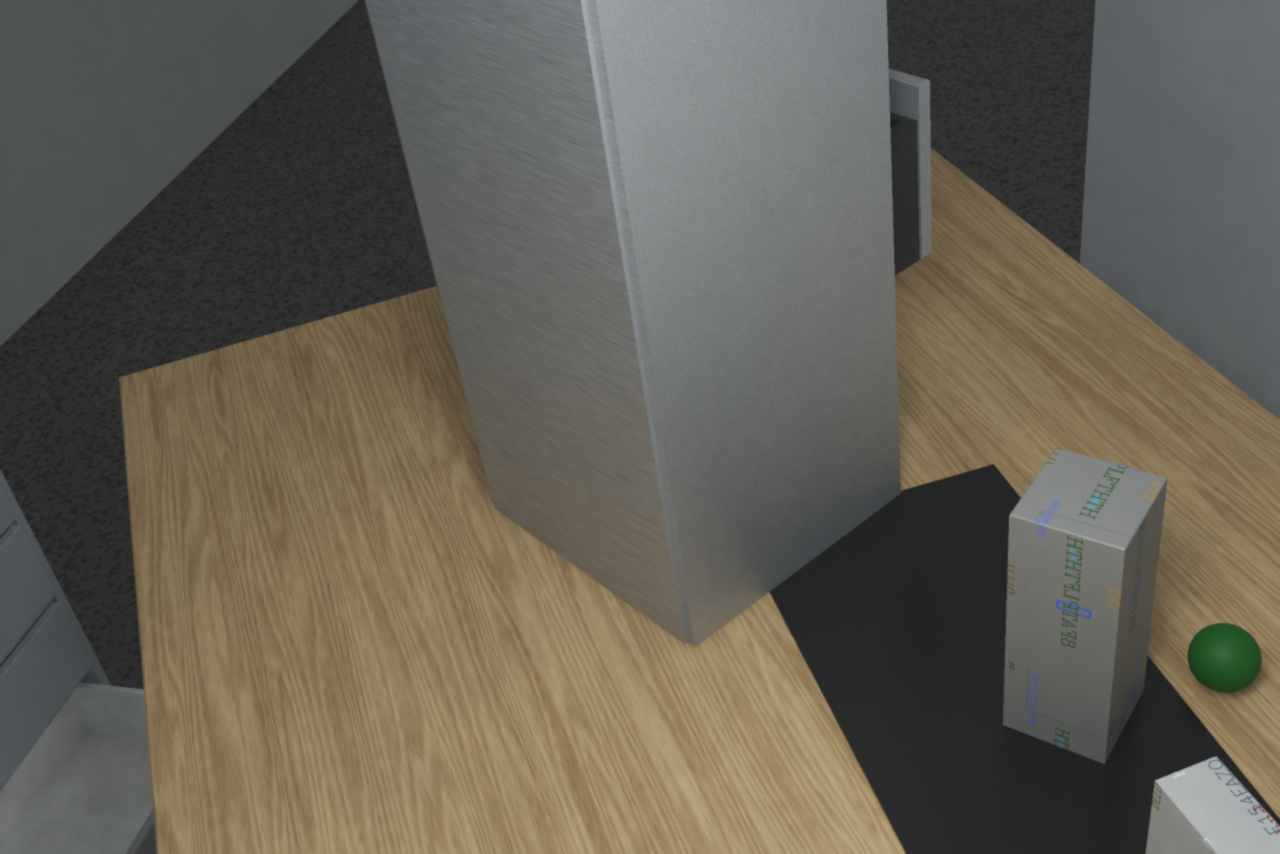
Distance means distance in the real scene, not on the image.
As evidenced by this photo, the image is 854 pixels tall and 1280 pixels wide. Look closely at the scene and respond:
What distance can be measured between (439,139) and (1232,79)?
0.894m

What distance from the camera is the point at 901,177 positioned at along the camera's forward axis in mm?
1045

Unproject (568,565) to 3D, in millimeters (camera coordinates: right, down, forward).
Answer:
(-58, 112, 1149)

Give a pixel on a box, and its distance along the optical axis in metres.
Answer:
(1080, 600), 0.853 metres

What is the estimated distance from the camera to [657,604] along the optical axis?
1.061 metres

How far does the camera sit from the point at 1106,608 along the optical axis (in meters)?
0.845

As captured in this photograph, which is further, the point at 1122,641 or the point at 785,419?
the point at 785,419

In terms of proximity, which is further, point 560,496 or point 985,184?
point 985,184

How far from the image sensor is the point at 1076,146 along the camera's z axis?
3.192 meters

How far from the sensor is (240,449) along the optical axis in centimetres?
134.0

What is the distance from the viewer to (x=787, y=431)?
1.026 metres

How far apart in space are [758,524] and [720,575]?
1.84 inches

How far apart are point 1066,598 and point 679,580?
280 millimetres

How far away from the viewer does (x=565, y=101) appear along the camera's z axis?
2.708 ft

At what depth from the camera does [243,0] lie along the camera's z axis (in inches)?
156.26

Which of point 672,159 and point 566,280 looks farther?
point 566,280

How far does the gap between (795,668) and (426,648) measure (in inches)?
11.18

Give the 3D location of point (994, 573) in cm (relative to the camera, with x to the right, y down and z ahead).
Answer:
(26.7, 11.0, 107.5)
